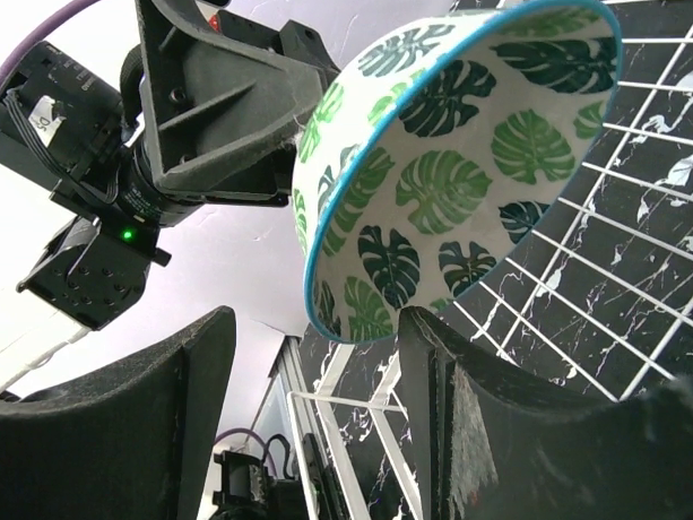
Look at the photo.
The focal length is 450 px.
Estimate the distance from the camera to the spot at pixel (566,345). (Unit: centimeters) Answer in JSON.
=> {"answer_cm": 31.2}
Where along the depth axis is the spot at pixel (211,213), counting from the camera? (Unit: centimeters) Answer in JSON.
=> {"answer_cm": 67.4}
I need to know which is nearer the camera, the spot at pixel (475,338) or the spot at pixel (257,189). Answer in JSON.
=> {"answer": "spot at pixel (257,189)"}
